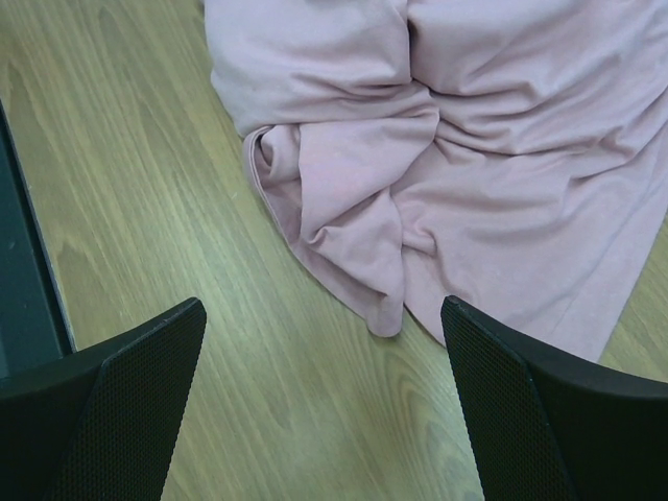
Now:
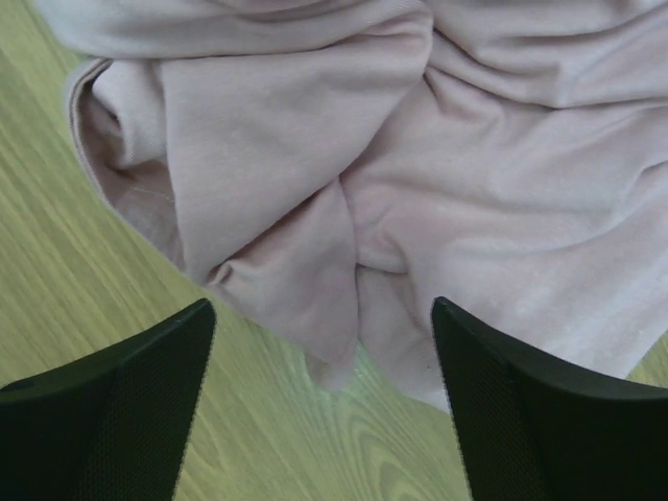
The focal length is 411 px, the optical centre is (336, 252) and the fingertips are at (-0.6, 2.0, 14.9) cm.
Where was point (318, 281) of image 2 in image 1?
[378, 247]
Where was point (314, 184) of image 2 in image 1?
[378, 184]
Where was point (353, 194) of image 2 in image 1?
[397, 203]
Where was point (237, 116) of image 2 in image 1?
[338, 146]
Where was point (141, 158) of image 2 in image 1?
[280, 173]
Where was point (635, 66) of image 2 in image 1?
[551, 129]
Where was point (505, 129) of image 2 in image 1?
[487, 166]
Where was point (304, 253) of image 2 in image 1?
[370, 222]
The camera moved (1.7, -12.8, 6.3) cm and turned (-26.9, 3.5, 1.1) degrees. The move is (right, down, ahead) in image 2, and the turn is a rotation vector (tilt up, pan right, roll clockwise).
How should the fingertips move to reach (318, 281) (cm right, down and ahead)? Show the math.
In image 1: (378, 247)
Lens distortion: small
Corrected for the turn = (378, 247) rotated by (26.9, -3.5, -1.1) degrees = (354, 37)
Parallax in y = 37 - 281 = -244 px
Pixels from centre = 37 - 252 = -215 px
Depth = (focal length * move down - pixels from centre * move ahead) / parallax = (411 * (-12.8) - (-215) * 6.3) / (-244) = (-5260.8 - (-1354.5)) / (-244) = -3906.3 / (-244) = 16.0 cm
Right of the camera = (x - centre x) * depth / focal length = (318 - 336) * 16.0 / 411 = -0.7 cm
Down from the camera = (y - centre y) * depth / focal length = (281 - 252) * 16.0 / 411 = 1.1 cm
Offset = (right, down, depth) - fingertips = (-0.7, 1.1, 16.0) - (-0.6, 2.0, 14.9) = (-0.1, -0.9, 1.1) cm
Would closing now pinch that exact spot? maybe
